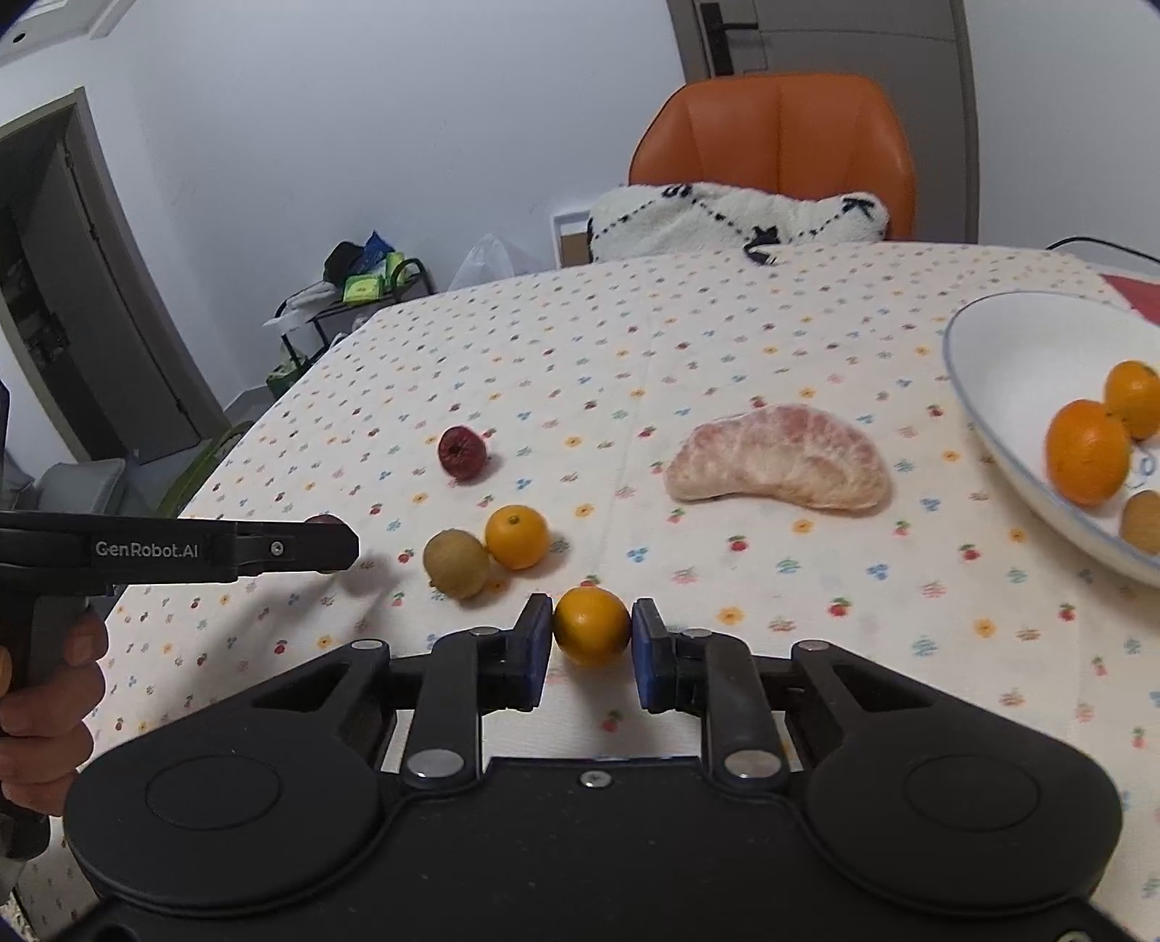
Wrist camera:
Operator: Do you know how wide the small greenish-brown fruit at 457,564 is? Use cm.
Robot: It's about 2.7 cm across.
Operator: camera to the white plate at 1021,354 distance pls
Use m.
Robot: The camera is 0.211 m from the white plate at 1021,354.
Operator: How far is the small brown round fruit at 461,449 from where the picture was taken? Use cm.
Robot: About 25.3 cm from the camera.
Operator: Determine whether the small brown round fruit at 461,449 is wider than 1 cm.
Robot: Yes.
